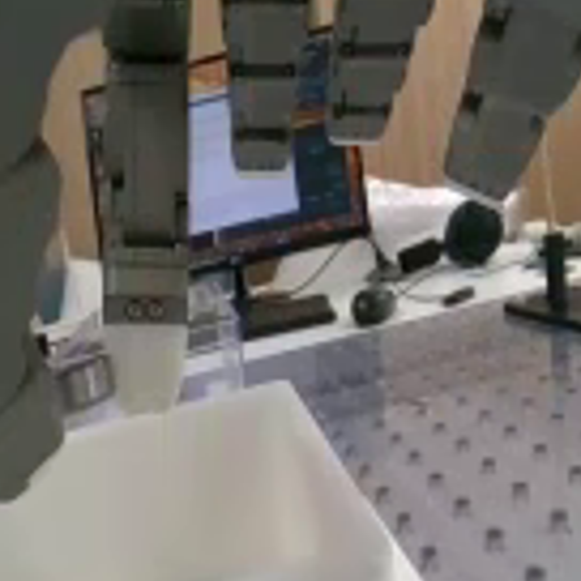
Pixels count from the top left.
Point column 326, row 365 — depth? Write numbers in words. forty-six centimetres
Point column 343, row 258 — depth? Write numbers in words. one hundred thirty-four centimetres
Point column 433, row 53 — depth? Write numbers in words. two hundred seventy-five centimetres
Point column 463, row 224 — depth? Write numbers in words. one hundred seventeen centimetres
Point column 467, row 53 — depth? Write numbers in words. two hundred seventy-nine centimetres
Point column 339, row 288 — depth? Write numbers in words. one hundred twenty-five centimetres
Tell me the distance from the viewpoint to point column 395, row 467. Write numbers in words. twenty-eight centimetres
